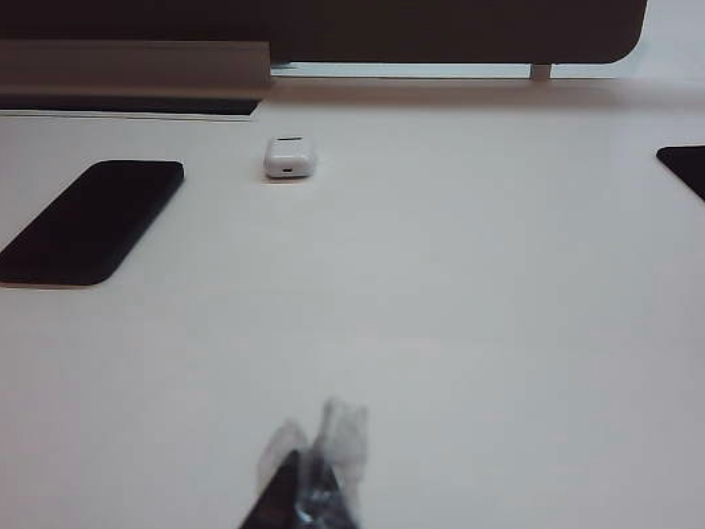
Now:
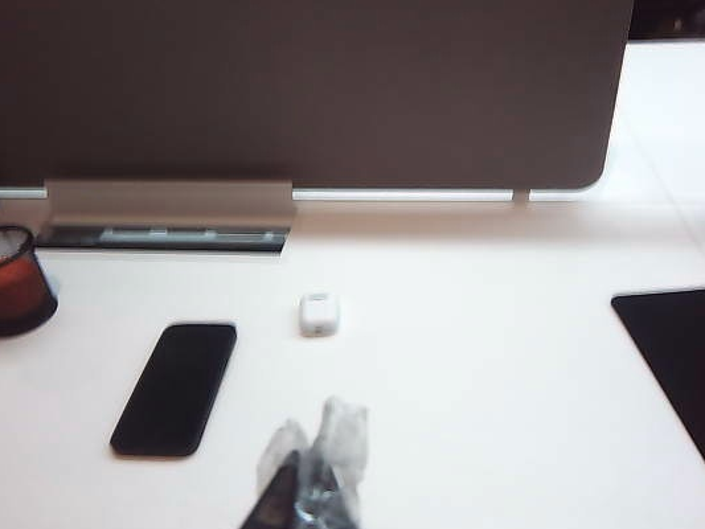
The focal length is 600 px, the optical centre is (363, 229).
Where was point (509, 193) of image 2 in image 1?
[528, 69]
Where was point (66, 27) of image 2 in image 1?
out of view
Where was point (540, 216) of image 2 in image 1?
[564, 90]
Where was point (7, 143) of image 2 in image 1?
out of view
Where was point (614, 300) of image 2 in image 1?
[661, 152]
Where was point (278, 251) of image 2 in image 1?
[247, 113]
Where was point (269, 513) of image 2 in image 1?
on the gripper
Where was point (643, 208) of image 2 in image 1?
[685, 84]
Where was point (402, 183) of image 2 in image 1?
[400, 50]
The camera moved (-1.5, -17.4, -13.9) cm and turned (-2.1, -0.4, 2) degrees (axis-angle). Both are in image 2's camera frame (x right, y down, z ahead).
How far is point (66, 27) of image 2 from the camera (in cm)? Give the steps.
Match in image 1: out of view, so can't triangulate
Depth by eye: about 76.0 cm
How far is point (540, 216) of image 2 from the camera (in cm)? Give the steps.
Match in image 1: (564, 90)
Lens distortion: small
Corrected for the turn = (564, 90) rotated by (2.1, 0.4, -2) degrees = (565, 59)
Disparity in y = 59 - 216 = -157 px
Pixels from centre = 59 - 229 = -170 px
Depth = (focal length * move down - pixels from centre * move ahead) / disparity = (600 * (-17.4) - (-170) * (-13.9)) / (-157) = (-10440 - 2363) / (-157) = -12803 / (-157) = 81.5 cm
